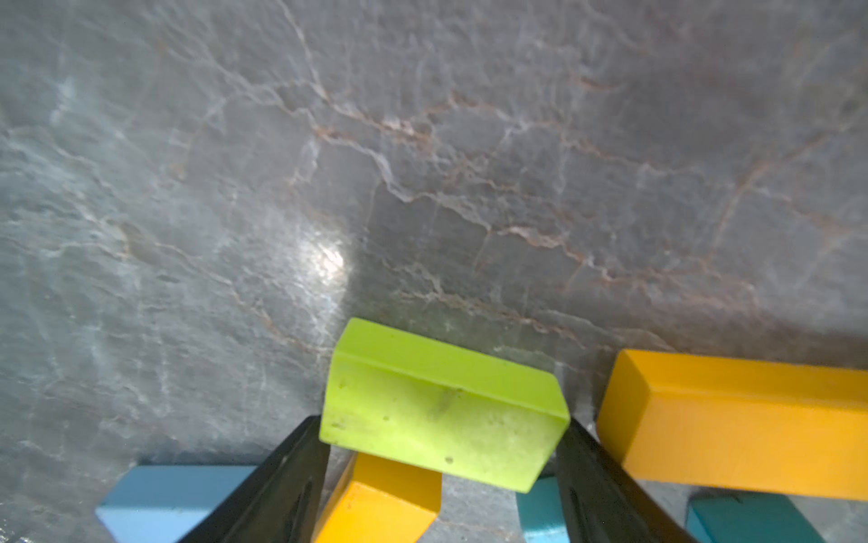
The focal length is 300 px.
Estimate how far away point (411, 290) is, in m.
0.079
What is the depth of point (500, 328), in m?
0.082
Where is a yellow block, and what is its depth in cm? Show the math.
Pixel: (706, 421)
Endpoints: (730, 487), (741, 360)
Size in the image = √((741 - 730)² + (487 - 360)²) = 127 px
True size ≈ 3.1 cm
Distance from the camera = focal length × true size / size in the image = 300 × 3.1 / 127 = 7.3 cm
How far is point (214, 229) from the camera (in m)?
0.076
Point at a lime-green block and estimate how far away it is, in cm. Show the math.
Pixel: (435, 406)
Endpoints: (328, 377), (559, 441)
Size in the image = √((559 - 328)² + (441 - 377)²) = 240 px
True size ≈ 6.0 cm
Distance from the camera = focal length × true size / size in the image = 300 × 6.0 / 240 = 7.5 cm
